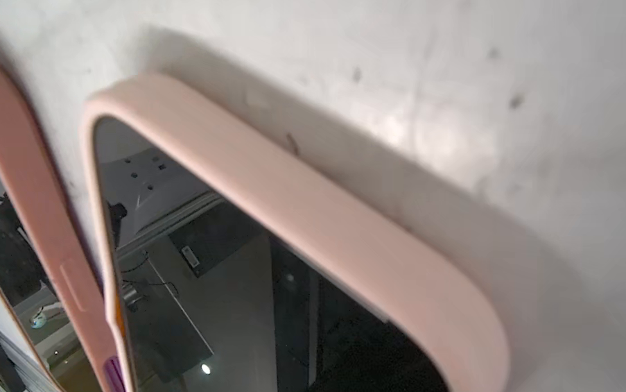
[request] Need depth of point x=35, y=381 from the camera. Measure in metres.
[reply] Approximately 0.300 metres.
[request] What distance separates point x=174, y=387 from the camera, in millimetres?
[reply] Approximately 116 millimetres.
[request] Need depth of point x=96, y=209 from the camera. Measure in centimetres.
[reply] Approximately 8.9 centimetres.
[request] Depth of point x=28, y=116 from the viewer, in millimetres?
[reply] Approximately 109 millimetres.
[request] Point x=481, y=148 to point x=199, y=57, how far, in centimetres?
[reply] Approximately 4.1 centimetres.
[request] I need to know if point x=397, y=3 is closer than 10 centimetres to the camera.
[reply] Yes.
